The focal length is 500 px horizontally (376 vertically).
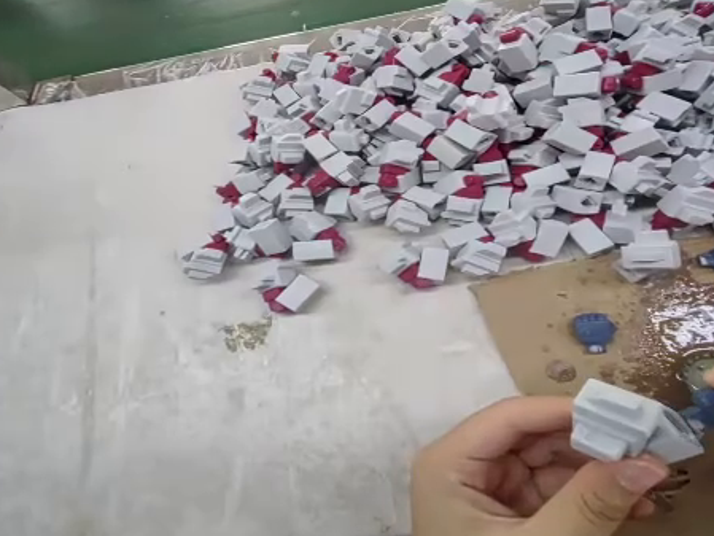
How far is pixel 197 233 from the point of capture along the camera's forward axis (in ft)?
1.101

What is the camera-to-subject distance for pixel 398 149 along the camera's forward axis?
28.9cm

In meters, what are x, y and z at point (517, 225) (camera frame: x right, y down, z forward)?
(0.084, -0.031, 0.259)

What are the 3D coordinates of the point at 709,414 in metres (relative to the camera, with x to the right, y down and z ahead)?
(0.103, 0.055, 0.156)

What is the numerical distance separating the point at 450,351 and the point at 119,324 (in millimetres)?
200

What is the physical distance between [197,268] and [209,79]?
0.225 m

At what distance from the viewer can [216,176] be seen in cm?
34.9

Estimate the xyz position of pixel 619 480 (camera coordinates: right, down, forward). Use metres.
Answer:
(0.077, 0.081, 0.162)

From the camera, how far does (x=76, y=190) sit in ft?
1.220

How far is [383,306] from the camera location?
0.292m

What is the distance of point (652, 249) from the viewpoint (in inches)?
9.21

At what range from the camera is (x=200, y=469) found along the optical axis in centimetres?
28.1

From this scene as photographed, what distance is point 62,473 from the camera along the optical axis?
29.5 centimetres

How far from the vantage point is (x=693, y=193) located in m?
0.239

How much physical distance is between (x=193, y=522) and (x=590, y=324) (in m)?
0.229
